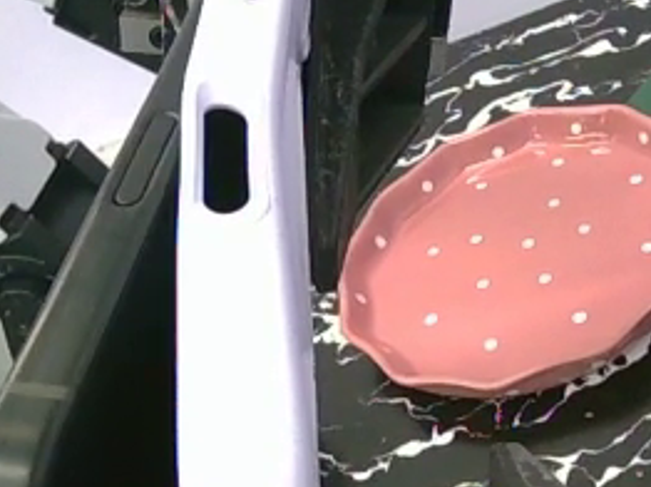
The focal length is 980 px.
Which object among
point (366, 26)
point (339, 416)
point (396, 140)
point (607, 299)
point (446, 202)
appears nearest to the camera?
point (366, 26)

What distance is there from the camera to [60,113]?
80.3cm

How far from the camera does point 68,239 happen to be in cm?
45.6

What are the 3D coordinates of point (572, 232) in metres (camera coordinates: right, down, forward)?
(0.125, -0.005, 0.488)

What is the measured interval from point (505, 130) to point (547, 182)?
0.051 metres

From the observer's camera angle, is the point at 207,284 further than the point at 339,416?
No

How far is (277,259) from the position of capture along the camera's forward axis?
0.094m

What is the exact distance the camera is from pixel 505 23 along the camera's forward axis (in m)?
0.686

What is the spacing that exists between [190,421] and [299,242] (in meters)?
0.025

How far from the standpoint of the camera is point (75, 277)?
0.108 m

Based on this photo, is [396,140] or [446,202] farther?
[446,202]

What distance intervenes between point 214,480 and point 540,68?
57.7 cm

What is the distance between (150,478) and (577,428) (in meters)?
0.337

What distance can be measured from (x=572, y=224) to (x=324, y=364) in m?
0.148

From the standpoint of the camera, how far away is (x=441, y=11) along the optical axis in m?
0.227

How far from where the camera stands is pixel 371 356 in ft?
1.537

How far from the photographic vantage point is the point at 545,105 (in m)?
0.593

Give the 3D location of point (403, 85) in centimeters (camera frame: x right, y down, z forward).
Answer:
(1.8, -3.6, 22.6)

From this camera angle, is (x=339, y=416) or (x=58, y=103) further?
(x=58, y=103)

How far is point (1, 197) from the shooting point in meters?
0.436

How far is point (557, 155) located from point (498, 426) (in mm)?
176

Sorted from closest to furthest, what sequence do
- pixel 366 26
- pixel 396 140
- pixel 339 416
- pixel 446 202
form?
pixel 366 26 → pixel 396 140 → pixel 339 416 → pixel 446 202

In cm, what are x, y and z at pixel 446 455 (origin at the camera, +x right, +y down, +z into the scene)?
(5.5, 9.7, 43.4)
